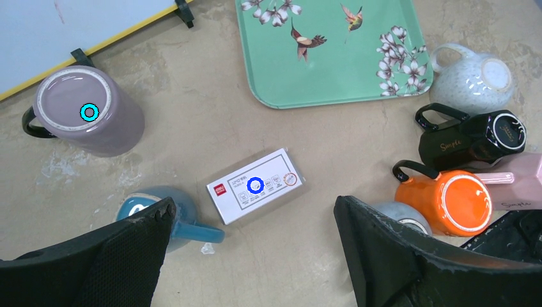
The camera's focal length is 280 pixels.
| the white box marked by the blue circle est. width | 0.05 m |
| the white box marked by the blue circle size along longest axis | 0.11 m |
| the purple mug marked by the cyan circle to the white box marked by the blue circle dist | 0.20 m |
